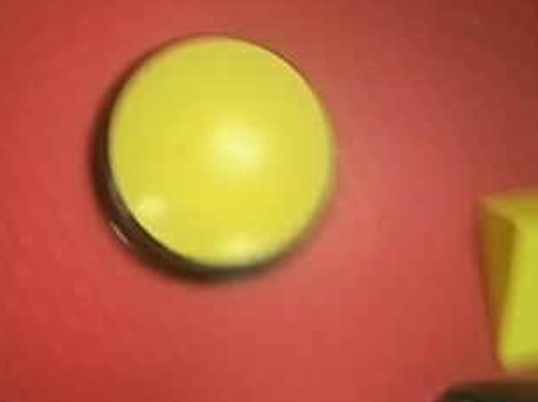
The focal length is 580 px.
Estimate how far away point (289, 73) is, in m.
0.19
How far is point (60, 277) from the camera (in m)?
0.21
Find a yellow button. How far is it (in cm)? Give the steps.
Position in the image: (220, 148)
Endpoints: (137, 69), (302, 234)
Size in pixels = √((302 - 137)² + (234 - 69)²) = 233 px
Real size ≈ 7.5 cm
Depth = focal length × real size / size in pixels = 580 × 7.5 / 233 = 18.7 cm
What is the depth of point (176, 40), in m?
0.21
